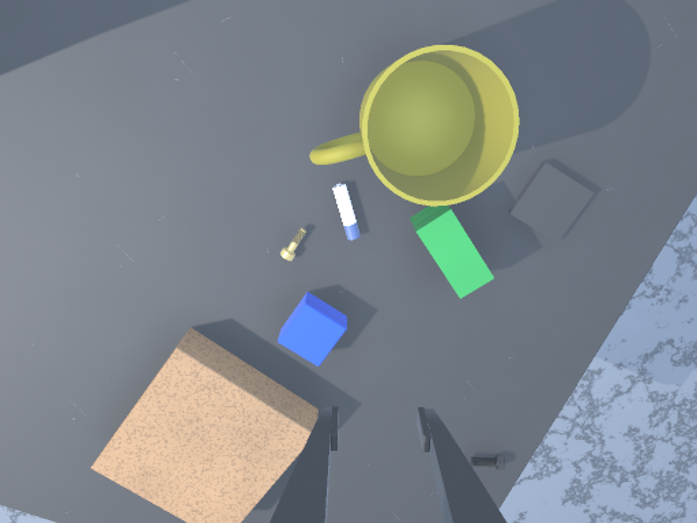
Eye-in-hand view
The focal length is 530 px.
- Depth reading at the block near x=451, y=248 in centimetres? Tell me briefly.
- Approximately 39.0 centimeters.
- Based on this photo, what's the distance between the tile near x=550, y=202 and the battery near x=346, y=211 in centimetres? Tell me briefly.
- It comes to 16.0 centimeters.
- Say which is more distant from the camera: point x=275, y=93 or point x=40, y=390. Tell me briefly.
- I think point x=40, y=390.
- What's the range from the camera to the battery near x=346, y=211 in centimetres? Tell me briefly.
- I'd say 41.5 centimeters.
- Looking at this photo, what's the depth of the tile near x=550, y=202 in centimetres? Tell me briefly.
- Estimated at 41.5 centimeters.
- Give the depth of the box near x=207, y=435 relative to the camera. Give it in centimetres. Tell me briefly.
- That's 44.4 centimeters.
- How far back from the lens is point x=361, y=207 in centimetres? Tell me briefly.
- Around 42.5 centimeters.
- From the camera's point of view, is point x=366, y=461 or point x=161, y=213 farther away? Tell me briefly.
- Point x=366, y=461 is further.
